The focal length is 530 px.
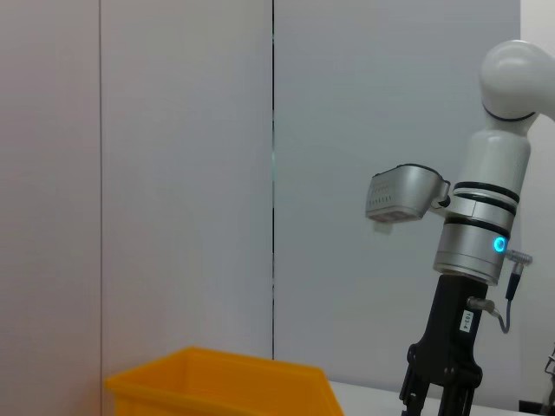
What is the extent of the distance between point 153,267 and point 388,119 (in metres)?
0.45

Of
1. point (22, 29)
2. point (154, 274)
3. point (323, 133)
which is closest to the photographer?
point (22, 29)

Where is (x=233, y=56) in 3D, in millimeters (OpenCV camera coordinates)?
(-59, -242, 833)

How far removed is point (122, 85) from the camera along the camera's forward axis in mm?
616

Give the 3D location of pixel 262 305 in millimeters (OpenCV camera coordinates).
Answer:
(-16, 168, 928)

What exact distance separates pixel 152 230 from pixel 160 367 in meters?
0.17

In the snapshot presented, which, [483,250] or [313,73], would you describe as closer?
[483,250]

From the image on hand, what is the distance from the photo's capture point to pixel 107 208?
60.2 centimetres

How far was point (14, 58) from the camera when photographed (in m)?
0.49

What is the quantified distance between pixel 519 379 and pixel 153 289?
551 mm

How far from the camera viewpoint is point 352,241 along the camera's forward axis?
0.90m

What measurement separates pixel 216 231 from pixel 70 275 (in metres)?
0.27

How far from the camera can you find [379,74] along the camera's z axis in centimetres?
87.3

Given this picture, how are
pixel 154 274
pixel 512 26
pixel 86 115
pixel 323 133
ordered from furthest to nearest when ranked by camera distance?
pixel 323 133
pixel 512 26
pixel 154 274
pixel 86 115

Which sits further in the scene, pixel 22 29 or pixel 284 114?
pixel 284 114

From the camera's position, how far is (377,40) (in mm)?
873

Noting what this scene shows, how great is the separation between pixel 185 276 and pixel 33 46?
1.148 ft

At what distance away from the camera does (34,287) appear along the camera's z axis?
52.0 centimetres

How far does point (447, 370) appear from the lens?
503mm

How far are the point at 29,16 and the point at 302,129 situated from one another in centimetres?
51.2

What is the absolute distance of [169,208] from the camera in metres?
0.70

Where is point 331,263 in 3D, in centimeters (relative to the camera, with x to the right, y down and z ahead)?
(10.4, 9.3, 91.2)

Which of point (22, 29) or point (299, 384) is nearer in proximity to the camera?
point (22, 29)
